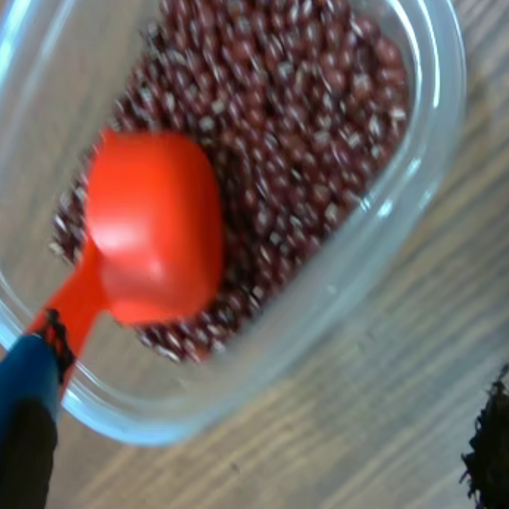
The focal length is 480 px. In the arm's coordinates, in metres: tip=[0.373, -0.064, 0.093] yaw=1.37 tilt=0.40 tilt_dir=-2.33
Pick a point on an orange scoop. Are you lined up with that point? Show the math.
Orange scoop: at (166, 193)
Spot straight below the gripper: (347, 278)
Offset right in the picture: about -0.041 m
Offset up in the picture: about 0.038 m
Picture right, in the arm's axes = (cos(yaw), sin(yaw)) = (cos(1.37), sin(1.37)) = (0.199, 0.980)
Picture up, in the arm's axes = (-sin(yaw), cos(yaw)) = (-0.980, 0.199)
Move = offset right * picture right + offset up * picture up = -0.041 * (0.199, 0.980) + 0.038 * (-0.980, 0.199) = (-0.045, -0.033) m
Goal = tip + move = (0.373, -0.064) + (-0.045, -0.033) = (0.328, -0.097) m
Length of the move = sqrt((-0.045)^2 + (-0.033)^2) = 0.056 m
Lined up (within 0.02 m)? 0.056 >= 0.02, so no
